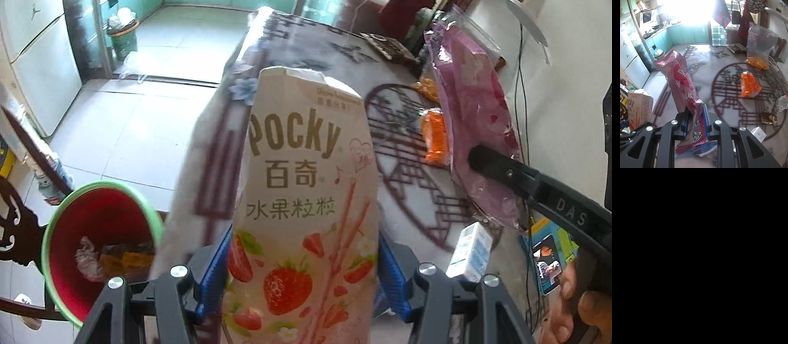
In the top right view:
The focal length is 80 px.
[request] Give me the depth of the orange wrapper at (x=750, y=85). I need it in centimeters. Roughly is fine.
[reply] About 30 centimeters.
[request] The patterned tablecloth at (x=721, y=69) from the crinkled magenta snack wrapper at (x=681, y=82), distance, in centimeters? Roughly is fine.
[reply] About 36 centimeters.
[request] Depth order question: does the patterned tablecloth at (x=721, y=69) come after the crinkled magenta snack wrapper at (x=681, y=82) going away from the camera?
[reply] Yep.
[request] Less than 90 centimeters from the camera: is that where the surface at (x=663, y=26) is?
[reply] Nope.
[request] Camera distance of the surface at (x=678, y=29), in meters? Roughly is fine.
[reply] About 2.11 meters.
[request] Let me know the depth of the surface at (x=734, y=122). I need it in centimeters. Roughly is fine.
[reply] About 25 centimeters.
